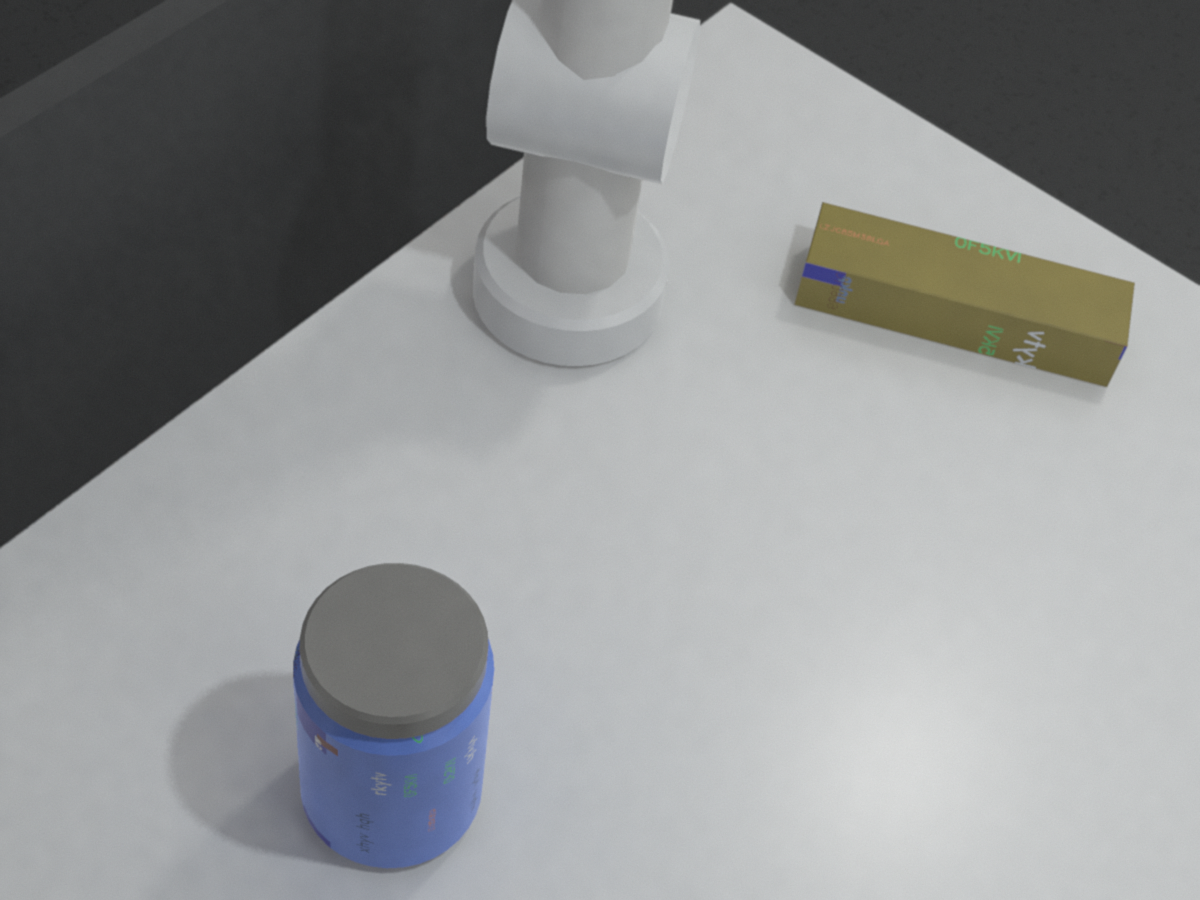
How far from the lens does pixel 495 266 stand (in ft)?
3.046

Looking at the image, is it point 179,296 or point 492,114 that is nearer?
point 492,114

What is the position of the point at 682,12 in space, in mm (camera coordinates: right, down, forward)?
(103, -544, 2305)

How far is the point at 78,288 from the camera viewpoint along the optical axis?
37.12 inches

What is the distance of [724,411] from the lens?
93.1 cm

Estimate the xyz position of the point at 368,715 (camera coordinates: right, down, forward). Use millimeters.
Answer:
(-84, 96, 670)

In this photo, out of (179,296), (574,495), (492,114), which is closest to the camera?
(492,114)

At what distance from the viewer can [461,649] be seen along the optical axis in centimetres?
69.0

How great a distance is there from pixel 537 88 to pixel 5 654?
0.340m

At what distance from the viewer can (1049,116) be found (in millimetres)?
2254

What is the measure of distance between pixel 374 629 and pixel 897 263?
0.393 metres

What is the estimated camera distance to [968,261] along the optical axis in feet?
3.161

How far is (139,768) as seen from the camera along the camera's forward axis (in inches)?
30.81

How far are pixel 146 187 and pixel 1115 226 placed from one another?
4.827 feet

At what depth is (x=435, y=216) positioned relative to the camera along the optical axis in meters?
1.197

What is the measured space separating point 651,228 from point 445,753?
0.356 metres

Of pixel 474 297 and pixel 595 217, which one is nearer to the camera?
pixel 595 217
